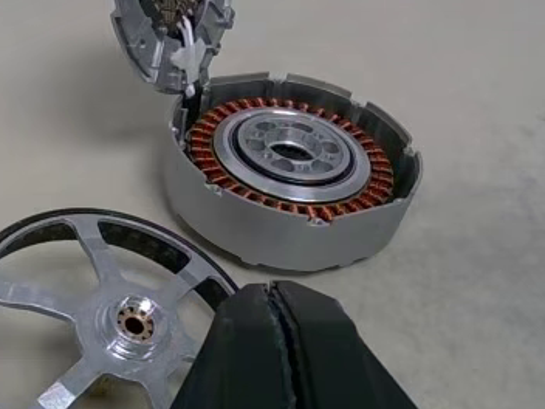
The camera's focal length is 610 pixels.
- distance camera to point (164,41): 8.0 inches
- shallower of point (73,378) and point (198,214): Point (73,378)
- closest between the short white lead at (188,58) and point (119,219): Point (119,219)
- nearer to lens (point (296,149) / point (161,380)): Point (161,380)
- direct distance the short white lead at (188,58)–point (161,380): 4.7 inches
- lens-to-point (294,274) distance: 7.7 inches
